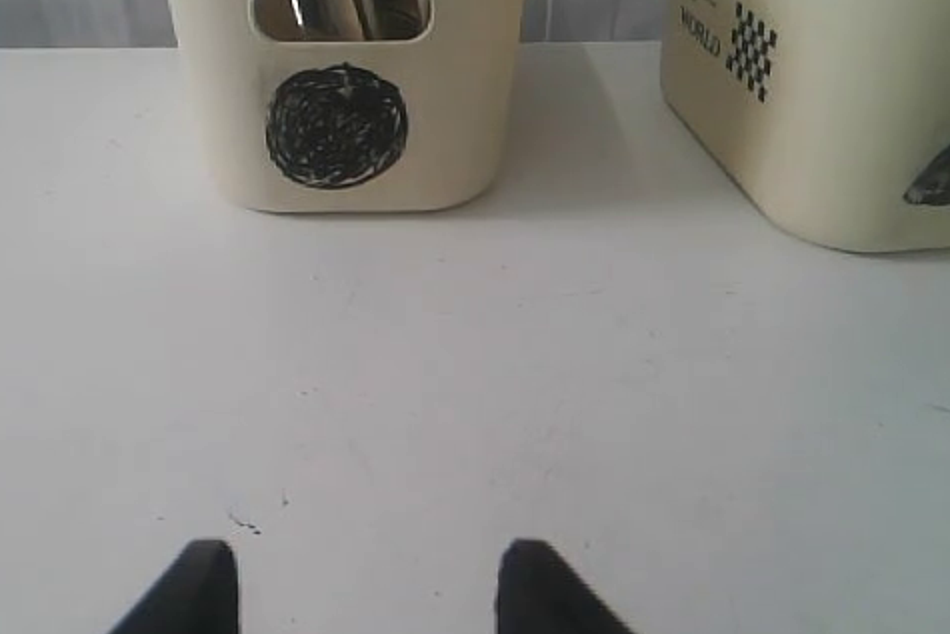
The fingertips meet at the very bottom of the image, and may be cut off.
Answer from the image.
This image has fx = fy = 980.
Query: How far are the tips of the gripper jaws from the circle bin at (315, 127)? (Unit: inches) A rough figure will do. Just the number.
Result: 14
